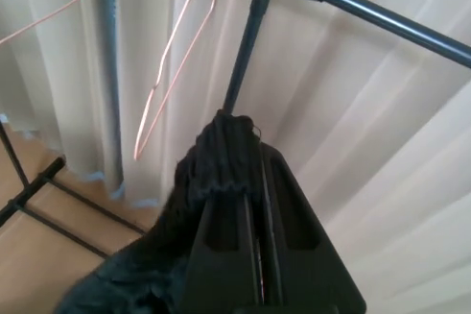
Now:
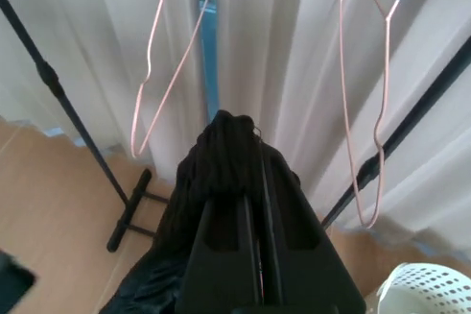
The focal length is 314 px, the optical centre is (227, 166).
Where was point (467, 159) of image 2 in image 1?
[327, 188]
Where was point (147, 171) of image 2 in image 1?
[59, 159]
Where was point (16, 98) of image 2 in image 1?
out of view
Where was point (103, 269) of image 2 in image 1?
out of view
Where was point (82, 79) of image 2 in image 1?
[4, 46]
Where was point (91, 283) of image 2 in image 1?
out of view
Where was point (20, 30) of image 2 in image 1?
out of view
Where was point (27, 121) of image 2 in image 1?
out of view
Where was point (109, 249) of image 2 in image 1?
out of view
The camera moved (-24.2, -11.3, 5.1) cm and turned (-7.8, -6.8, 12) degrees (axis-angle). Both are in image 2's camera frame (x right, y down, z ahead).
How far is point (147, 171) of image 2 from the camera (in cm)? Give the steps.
In image 1: (59, 159)
Lens distortion: small
With the camera's turn undone = (59, 159) rotated by (7.8, 6.8, -12) degrees = (101, 147)
Shift in x = 101 - 147 = -46 px
Pixels from centre = 101 - 227 = -126 px
Depth = (focal length × move right - pixels from centre × move ahead) / shift = (314 × (-24.2) - (-126) × 5.1) / (-46) = (-7598.8 - (-642.6)) / (-46) = -6956.2 / (-46) = 151.2 cm
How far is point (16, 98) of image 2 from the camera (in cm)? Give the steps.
In image 1: out of view, so can't triangulate
Depth ≈ 137.9 cm
